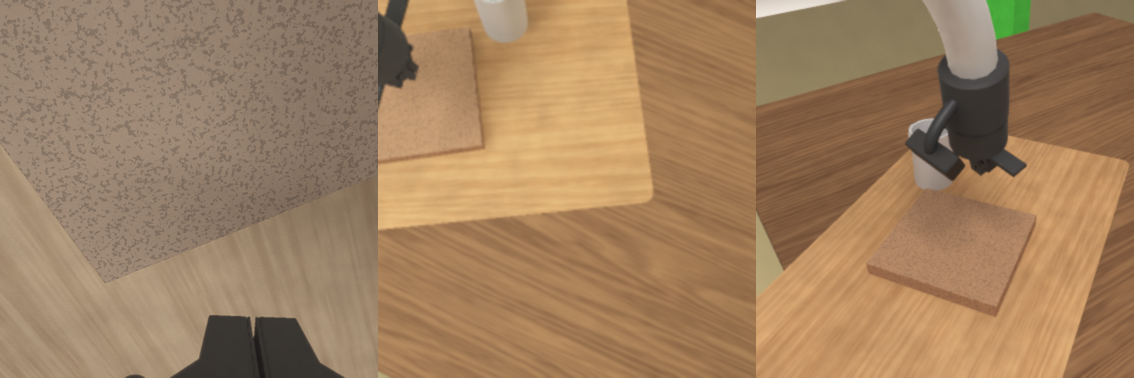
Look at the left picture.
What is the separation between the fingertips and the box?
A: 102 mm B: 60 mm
A
